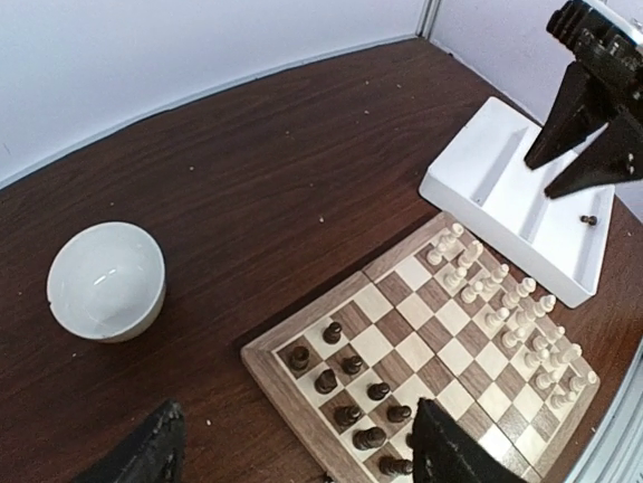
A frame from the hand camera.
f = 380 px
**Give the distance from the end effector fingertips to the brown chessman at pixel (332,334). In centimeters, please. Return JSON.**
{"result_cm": 23.2}

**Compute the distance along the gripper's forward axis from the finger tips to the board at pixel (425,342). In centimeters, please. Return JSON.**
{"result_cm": 19.4}

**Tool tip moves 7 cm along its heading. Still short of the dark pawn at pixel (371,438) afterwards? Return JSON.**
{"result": true}

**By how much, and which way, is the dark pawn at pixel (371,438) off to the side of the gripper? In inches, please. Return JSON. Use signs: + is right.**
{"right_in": 2.3}

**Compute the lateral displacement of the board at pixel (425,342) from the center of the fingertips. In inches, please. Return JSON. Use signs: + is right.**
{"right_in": 4.7}

